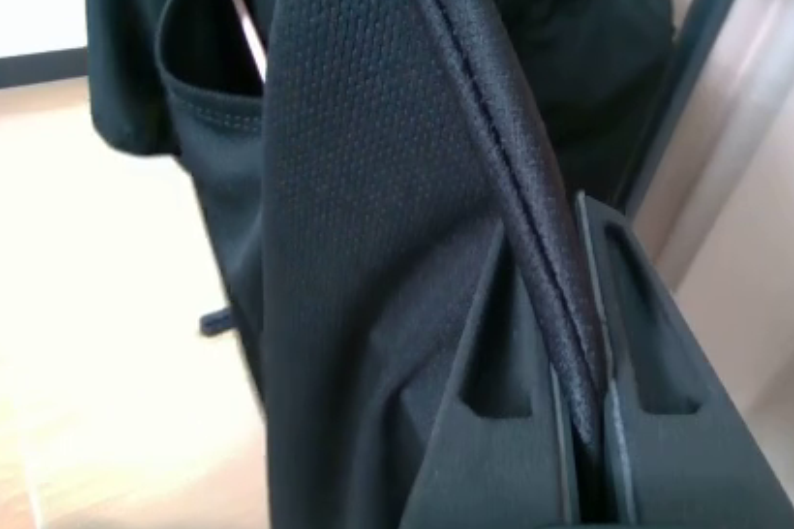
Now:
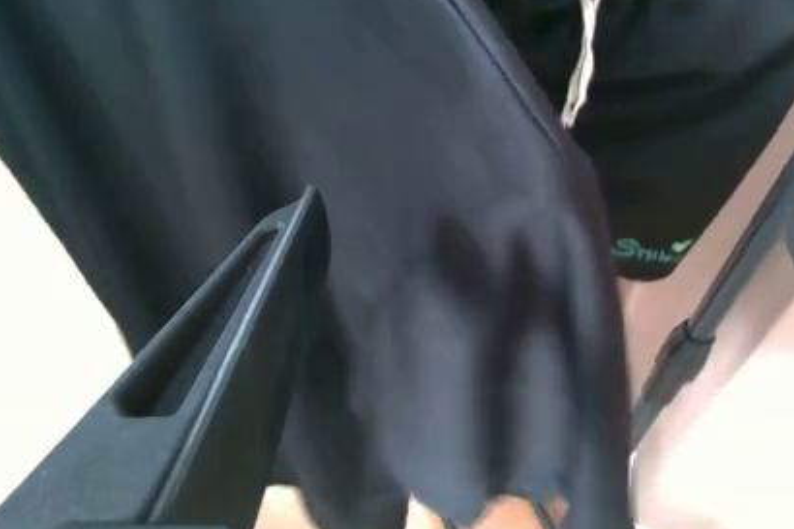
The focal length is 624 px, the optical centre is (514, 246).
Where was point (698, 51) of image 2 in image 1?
[559, 86]
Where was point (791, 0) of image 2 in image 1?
[633, 42]
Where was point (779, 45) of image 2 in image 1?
[627, 80]
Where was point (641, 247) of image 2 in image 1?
hidden
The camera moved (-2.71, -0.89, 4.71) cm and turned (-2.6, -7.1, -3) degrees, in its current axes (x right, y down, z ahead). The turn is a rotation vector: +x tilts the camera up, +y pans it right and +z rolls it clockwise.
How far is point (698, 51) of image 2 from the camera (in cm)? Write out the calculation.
In image 1: (559, 86)
Lens distortion: small
Corrected for the turn = (559, 86) rotated by (2.6, 7.1, 3) degrees = (648, 57)
Shift in x = 648 − 698 = -50 px
Pixels from centre = 648 − 514 = 134 px
Depth = (focal length × move right − pixels from centre × move ahead) / shift = (624 × (-2.71) − 134 × 4.71) / (-50) = (-1691.04 − 631.14) / (-50) = -2322.18 / (-50) = 46.4 cm
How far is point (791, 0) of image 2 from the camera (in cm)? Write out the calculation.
In image 1: (633, 42)
Lens distortion: small
Corrected for the turn = (633, 42) rotated by (2.6, 7.1, 3) degrees = (730, 12)
Shift in x = 730 − 791 = -61 px
Pixels from centre = 730 − 514 = 216 px
Depth = (focal length × move right − pixels from centre × move ahead) / shift = (624 × (-2.71) − 216 × 4.71) / (-61) = (-1691.04 − 1017.36) / (-61) = -2708.4 / (-61) = 44.4 cm
